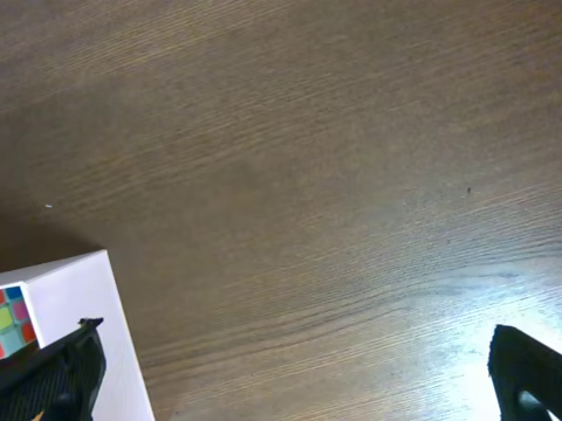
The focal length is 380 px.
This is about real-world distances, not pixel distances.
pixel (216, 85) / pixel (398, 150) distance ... 162 millimeters.
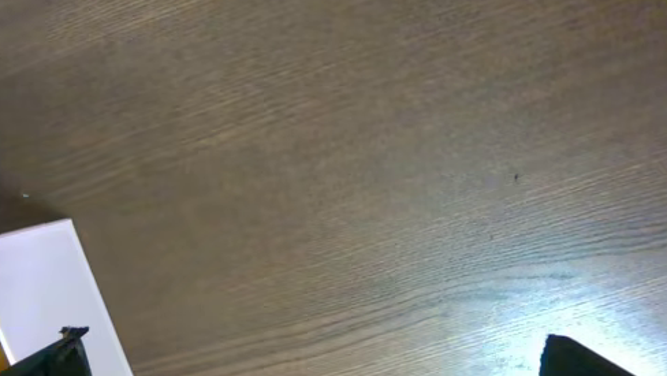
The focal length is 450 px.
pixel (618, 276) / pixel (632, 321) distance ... 36 millimeters.
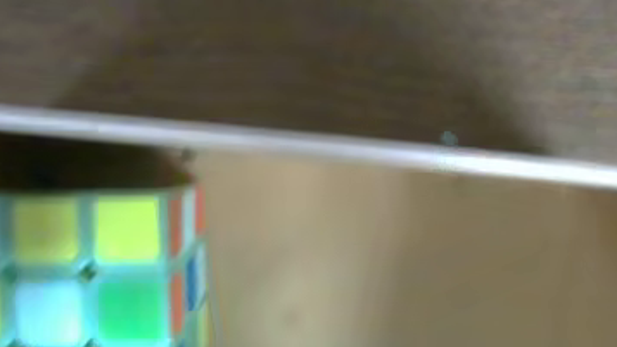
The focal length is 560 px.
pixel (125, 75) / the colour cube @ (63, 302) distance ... 78 millimeters.
